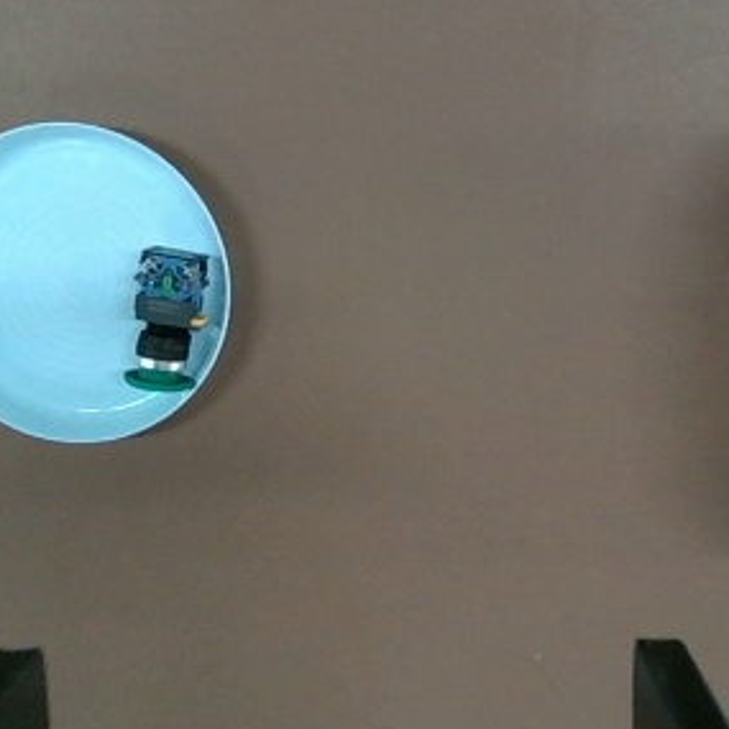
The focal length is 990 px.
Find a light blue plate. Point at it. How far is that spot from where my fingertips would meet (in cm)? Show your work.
Where the fingertips would meet: pixel (347, 662), depth ≈ 16.4 cm
Light blue plate: pixel (39, 223), depth ≈ 57.0 cm
Ahead = object depth - fingertip depth = 57.0 - 16.4 = 40.6 cm
Right of the fingertips ≈ -20.3 cm
Down from the fingertips ≈ -9.9 cm
Distance = sqrt(ahead^2 + right^2 + down^2) = sqrt(40.6^2 + (-20.3)^2 + (-9.9)^2) = 46.5 cm
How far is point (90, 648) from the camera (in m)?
0.618
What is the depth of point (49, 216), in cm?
56.9
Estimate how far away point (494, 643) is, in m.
0.603
